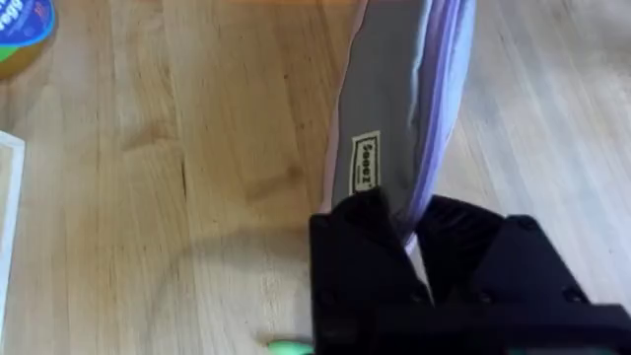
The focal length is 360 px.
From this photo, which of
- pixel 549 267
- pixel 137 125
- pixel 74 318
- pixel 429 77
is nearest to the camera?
pixel 549 267

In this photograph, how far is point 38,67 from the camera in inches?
11.89

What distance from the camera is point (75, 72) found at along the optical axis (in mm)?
300

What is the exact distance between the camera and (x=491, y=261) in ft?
0.359

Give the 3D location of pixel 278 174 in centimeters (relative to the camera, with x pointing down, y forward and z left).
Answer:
(-0.5, 27.4, 2.6)

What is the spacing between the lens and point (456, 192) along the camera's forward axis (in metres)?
0.268

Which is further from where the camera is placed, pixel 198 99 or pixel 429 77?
pixel 198 99

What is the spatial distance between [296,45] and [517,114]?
185 millimetres

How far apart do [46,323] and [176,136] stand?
16.1cm

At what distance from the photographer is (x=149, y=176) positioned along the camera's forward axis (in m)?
0.276

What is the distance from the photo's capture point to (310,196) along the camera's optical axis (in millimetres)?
269

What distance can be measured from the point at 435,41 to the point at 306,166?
0.150 m

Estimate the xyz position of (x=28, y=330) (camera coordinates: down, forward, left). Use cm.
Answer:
(10.5, 25.2, 20.0)

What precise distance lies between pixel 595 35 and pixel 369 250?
312mm

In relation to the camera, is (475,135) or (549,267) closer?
(549,267)

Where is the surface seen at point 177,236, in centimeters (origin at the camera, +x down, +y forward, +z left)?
(4.0, 26.5, 9.9)

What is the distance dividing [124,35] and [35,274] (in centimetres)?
20.3

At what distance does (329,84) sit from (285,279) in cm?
15.6

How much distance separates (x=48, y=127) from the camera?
289 millimetres

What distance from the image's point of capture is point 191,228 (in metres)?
0.266

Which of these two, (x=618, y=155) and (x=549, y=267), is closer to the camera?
(x=549, y=267)

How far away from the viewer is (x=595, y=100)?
0.282 m

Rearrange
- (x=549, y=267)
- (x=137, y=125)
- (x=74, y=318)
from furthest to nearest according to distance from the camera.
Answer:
(x=137, y=125)
(x=74, y=318)
(x=549, y=267)
